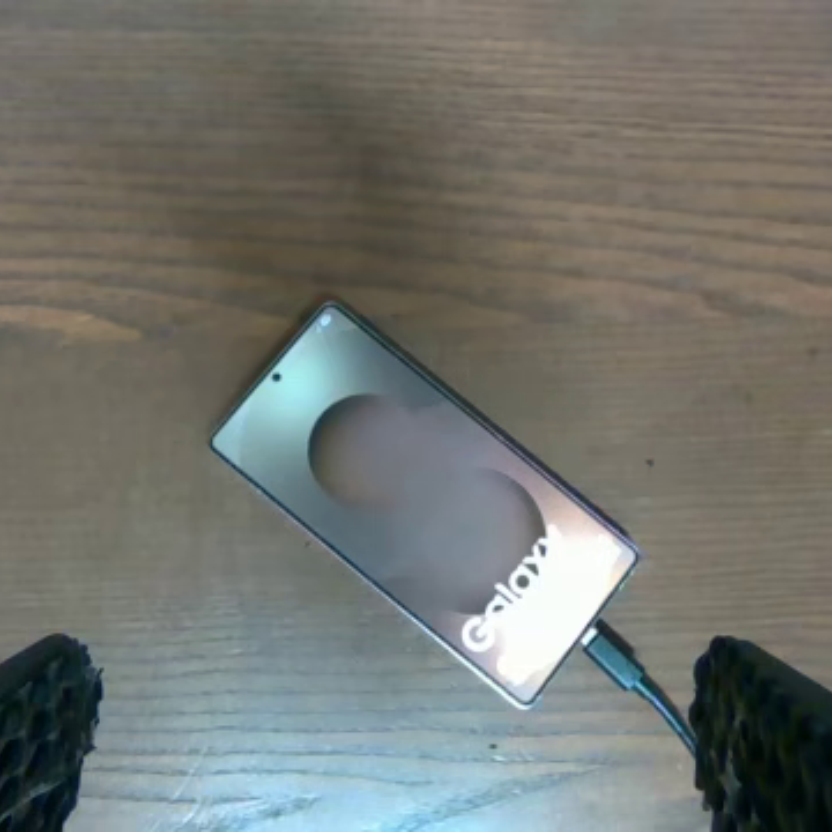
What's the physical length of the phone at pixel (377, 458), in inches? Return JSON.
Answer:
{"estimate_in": 6.3}
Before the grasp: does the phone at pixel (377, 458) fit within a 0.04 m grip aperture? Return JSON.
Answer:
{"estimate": false}
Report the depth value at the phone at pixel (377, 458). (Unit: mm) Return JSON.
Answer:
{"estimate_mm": 294}
